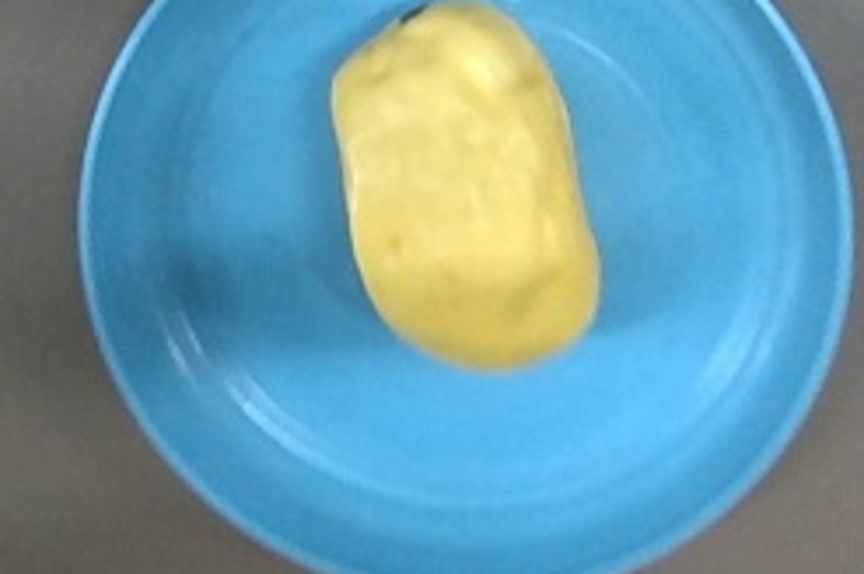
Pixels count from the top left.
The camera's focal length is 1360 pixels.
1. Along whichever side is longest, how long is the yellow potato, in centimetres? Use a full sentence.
The longest measurement of the yellow potato is around 9.0 cm.
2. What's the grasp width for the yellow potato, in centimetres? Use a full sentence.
The breadth of the yellow potato is about 5.5 cm.
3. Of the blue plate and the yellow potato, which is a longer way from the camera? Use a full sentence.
Between the blue plate and the yellow potato, the greater distance from the camera belongs to the blue plate.
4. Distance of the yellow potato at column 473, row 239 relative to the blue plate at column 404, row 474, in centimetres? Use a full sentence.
Measured in 3D, the distance from the blue plate at column 404, row 474 to the yellow potato at column 473, row 239 is 8.8 cm.
